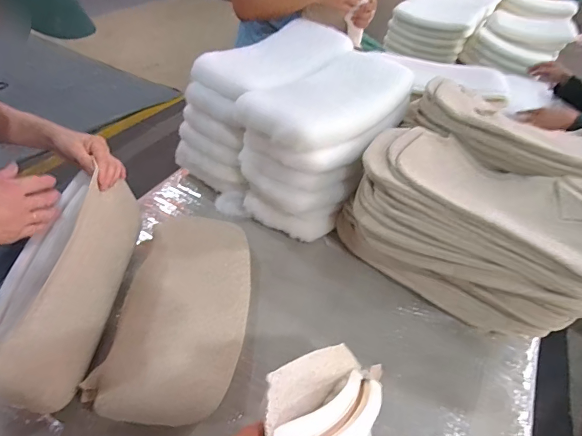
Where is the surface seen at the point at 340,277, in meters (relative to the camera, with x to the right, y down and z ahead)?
(0.113, 0.137, 0.870)

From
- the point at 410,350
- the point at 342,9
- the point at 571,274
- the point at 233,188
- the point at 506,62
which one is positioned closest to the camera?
the point at 571,274

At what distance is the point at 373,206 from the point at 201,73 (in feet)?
1.659

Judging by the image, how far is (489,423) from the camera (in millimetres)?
682

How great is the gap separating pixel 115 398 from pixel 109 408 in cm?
1.8

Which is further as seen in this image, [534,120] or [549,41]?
[549,41]

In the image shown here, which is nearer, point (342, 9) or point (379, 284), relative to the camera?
point (379, 284)

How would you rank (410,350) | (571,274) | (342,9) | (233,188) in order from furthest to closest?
(342,9)
(233,188)
(410,350)
(571,274)

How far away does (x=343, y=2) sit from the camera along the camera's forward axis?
108.2cm

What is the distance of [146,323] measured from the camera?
2.287 feet

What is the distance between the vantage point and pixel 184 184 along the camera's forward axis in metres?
1.072

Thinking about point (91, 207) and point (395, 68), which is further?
point (395, 68)

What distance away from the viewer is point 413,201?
711mm

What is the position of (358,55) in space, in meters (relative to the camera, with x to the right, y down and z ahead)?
(0.183, -0.443, 1.028)

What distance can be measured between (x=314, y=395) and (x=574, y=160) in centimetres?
70.4

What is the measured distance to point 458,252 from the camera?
2.245ft

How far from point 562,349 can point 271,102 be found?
166.8 centimetres

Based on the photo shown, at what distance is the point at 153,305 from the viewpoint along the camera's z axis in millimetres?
729

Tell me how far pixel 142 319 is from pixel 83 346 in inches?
4.00

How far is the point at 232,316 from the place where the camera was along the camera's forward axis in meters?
0.726

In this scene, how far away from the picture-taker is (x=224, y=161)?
92.2 cm

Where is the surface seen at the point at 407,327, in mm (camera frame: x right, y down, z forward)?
(252, 238, 819)

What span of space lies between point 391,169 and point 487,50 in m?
1.733
